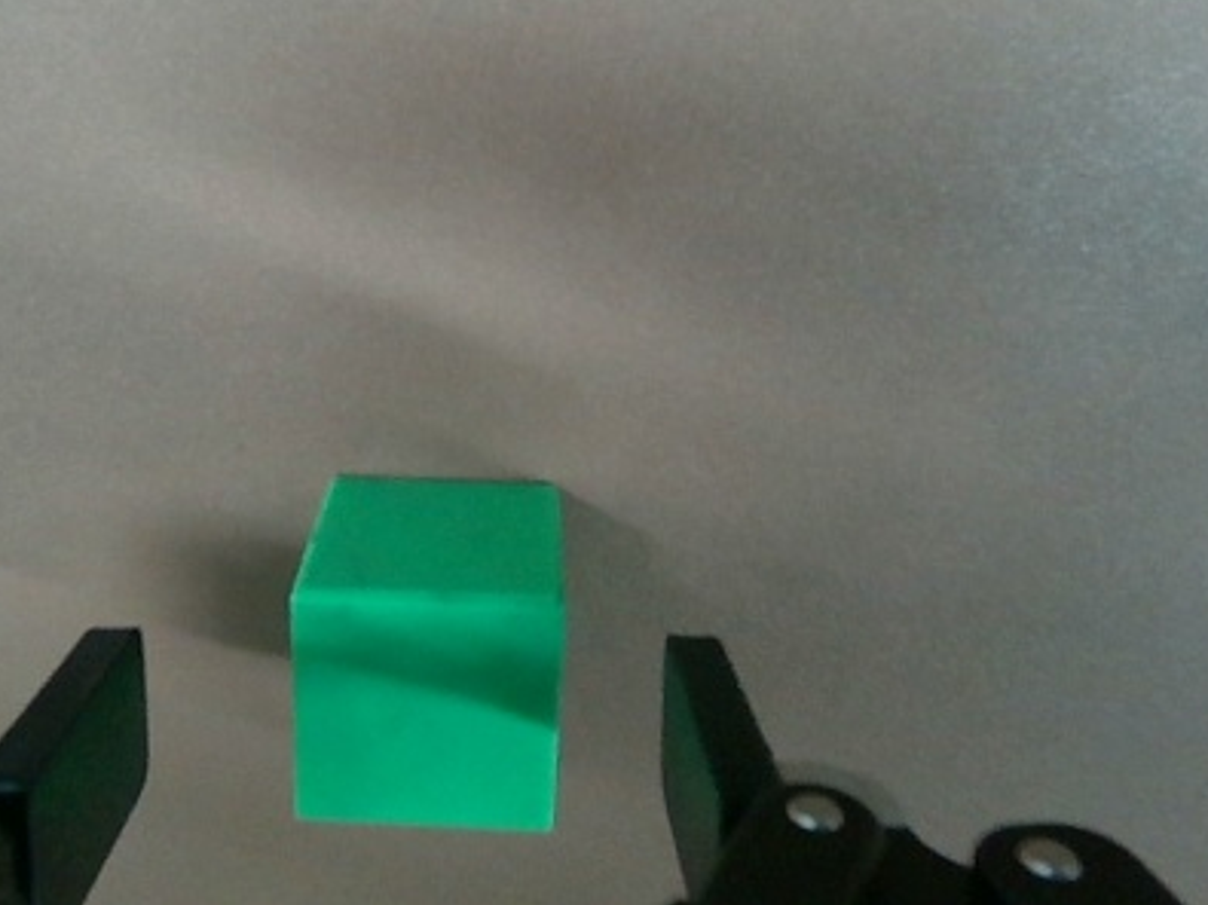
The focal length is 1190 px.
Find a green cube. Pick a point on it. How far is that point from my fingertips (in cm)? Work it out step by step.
Where the fingertips would meet: pixel (403, 733), depth ≈ 16.4 cm
Green cube: pixel (429, 646), depth ≈ 13.8 cm
Forward = object depth - fingertip depth = 13.8 - 16.4 = -2.6 cm
Right of the fingertips ≈ 0.5 cm
Down from the fingertips ≈ -2.0 cm
Total distance = √(forward² + right² + down²) = √((-2.6)² + 0.5² + (-2.0)²) = 3.3 cm
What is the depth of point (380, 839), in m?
0.19
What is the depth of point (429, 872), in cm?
19.0
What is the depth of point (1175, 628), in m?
0.17
